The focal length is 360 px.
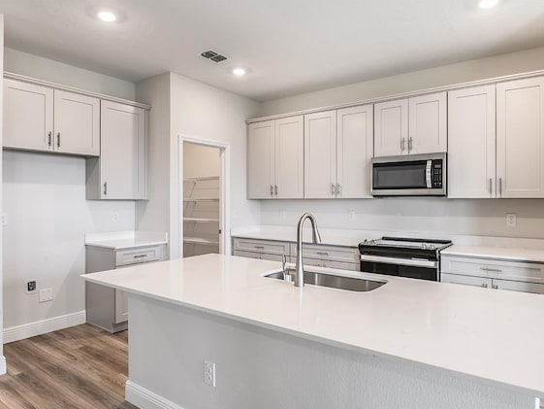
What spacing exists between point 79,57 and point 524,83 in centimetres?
407

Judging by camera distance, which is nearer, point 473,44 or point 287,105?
point 473,44

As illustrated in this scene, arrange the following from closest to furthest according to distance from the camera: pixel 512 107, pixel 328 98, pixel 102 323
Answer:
1. pixel 512 107
2. pixel 102 323
3. pixel 328 98

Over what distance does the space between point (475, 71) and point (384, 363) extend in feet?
10.8

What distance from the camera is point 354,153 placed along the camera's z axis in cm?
398

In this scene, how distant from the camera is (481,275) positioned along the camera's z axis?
115 inches

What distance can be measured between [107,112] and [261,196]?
2032 millimetres

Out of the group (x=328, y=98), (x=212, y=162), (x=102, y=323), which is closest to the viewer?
(x=102, y=323)

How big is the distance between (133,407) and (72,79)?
10.5 ft

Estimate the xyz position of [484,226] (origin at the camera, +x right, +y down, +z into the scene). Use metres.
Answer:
(2.06, 0.22, 3.47)

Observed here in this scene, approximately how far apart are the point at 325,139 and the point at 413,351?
332 cm

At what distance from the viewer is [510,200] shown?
3338mm

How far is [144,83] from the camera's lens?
13.8 ft

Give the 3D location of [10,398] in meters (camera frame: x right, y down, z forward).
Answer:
(-1.72, 1.28, 2.43)

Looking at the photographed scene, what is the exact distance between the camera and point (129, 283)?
2.00 meters

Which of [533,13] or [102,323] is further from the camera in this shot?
[102,323]

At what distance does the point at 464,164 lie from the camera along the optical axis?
3.31 meters

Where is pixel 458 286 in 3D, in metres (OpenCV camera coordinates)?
(0.98, 0.43, 1.90)

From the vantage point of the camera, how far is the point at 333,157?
13.6 feet

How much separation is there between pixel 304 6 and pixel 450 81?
1.92 meters

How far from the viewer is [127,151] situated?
156 inches

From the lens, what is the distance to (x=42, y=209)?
359 cm

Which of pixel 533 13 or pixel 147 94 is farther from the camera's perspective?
pixel 147 94
